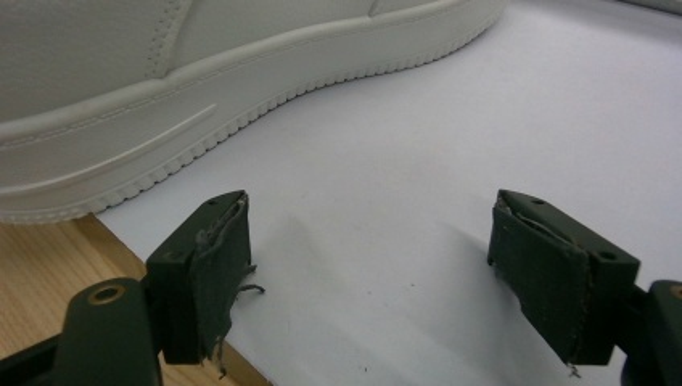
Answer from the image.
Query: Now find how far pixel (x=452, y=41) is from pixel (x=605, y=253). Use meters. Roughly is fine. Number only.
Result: 0.14
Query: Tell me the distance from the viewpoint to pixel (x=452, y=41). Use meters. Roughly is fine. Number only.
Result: 0.17
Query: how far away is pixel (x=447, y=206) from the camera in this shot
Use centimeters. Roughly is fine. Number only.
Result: 12
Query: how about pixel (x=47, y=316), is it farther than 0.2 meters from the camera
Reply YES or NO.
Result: NO
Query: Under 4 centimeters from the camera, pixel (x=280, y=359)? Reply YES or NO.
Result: NO
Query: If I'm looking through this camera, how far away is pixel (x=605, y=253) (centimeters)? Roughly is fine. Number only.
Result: 6
